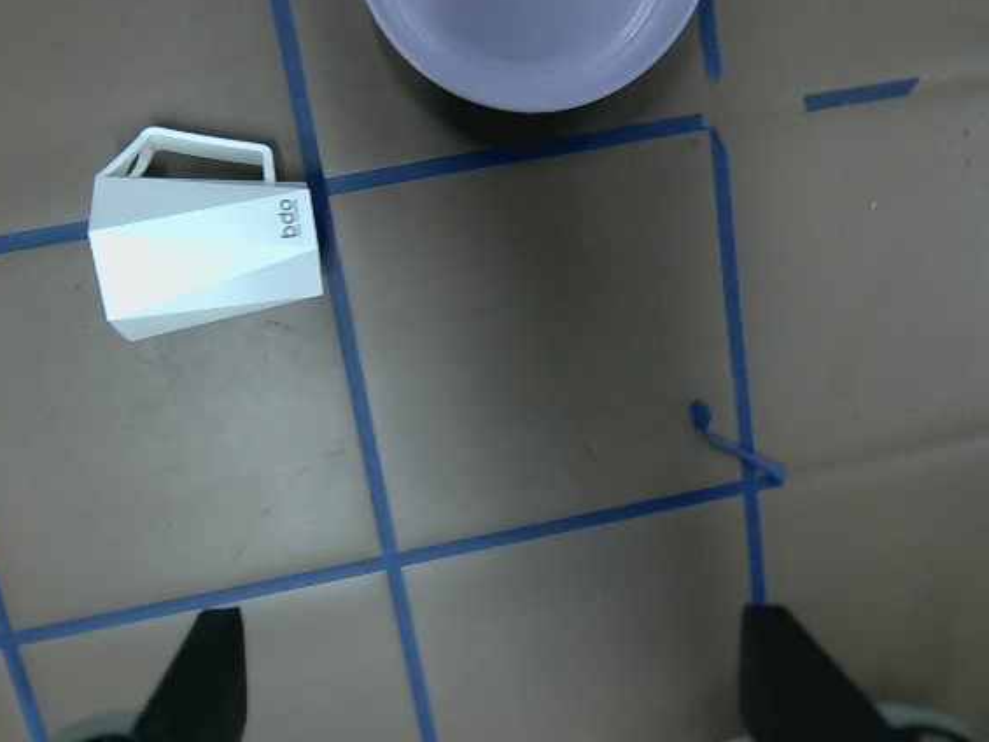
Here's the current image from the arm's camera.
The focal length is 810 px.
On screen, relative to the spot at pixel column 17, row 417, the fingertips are lower.
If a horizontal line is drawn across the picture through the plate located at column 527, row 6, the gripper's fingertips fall below it.
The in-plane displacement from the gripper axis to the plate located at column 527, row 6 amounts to 4.0 cm right and 20.4 cm up.
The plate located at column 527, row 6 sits 37.9 cm from the gripper's fingertips.
